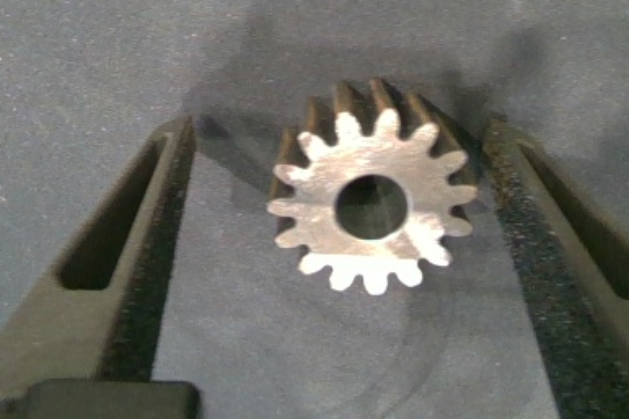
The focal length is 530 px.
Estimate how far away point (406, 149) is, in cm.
10.2
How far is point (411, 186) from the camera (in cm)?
10.4
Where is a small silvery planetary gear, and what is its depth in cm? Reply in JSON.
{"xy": [388, 219], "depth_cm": 11.1}
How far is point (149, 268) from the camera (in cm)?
8.6
